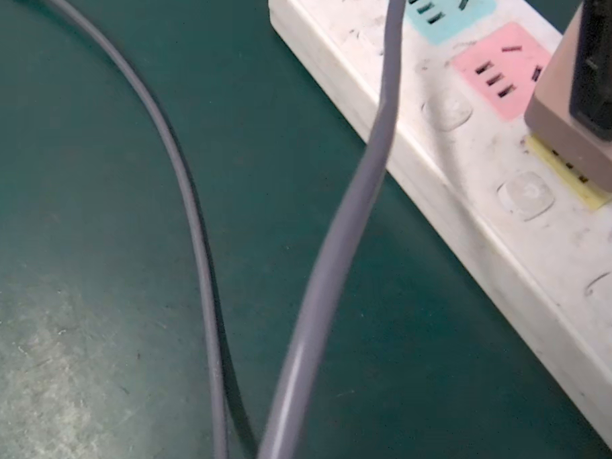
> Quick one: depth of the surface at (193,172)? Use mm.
212 mm
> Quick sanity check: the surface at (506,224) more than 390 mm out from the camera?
No
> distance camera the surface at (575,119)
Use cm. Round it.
16 cm
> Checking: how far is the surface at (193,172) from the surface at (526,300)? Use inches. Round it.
6 in
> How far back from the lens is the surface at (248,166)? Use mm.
215 mm
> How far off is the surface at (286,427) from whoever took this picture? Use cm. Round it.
8 cm
